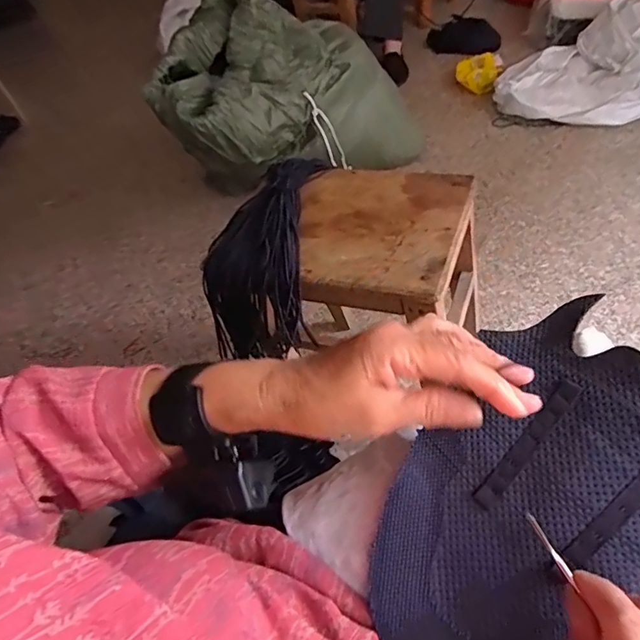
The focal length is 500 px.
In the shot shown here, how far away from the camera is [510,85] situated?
132.4 centimetres

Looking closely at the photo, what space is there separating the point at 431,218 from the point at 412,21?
62.45 inches

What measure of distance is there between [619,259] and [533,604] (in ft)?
3.15

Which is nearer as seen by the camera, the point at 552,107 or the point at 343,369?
the point at 343,369

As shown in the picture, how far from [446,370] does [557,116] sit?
136.7 centimetres

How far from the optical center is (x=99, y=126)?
5.625 ft

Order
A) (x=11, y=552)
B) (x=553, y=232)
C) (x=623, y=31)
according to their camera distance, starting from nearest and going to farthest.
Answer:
(x=11, y=552) → (x=553, y=232) → (x=623, y=31)

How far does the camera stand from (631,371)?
27.4cm

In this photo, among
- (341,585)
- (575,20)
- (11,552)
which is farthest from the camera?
(575,20)

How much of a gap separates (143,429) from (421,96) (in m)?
1.54

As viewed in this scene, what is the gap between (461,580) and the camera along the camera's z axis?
0.941ft

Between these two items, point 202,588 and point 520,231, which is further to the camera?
point 520,231

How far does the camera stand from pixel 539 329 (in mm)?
330

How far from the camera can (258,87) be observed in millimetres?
1095

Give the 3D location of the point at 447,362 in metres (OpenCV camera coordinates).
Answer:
(0.071, 0.023, 0.265)

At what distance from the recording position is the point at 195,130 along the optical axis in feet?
3.42

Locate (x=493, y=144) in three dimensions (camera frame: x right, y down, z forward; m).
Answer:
(0.496, -0.499, 1.355)

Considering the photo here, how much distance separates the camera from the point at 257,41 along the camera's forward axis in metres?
1.10

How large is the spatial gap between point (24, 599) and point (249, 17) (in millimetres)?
1156

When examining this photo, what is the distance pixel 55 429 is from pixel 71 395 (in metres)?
0.02

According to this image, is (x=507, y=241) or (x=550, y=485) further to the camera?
(x=507, y=241)

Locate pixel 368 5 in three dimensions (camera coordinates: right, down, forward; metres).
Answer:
(0.178, -1.102, 1.713)

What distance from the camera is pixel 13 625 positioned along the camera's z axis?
22.1 centimetres
